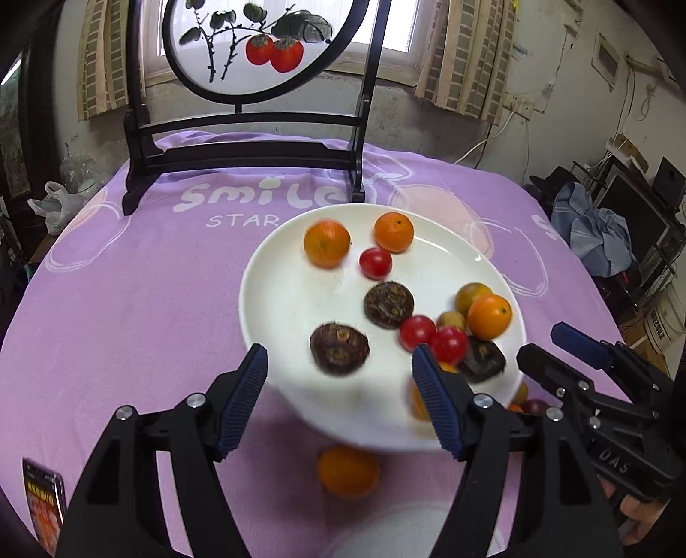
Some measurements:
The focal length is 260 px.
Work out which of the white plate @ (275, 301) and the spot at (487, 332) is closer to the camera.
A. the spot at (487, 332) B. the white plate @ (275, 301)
A
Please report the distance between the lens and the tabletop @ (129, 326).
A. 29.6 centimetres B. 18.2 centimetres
B
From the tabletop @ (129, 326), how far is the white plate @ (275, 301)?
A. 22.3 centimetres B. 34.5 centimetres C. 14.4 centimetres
C
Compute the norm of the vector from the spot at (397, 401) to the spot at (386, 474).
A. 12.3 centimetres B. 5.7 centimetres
B
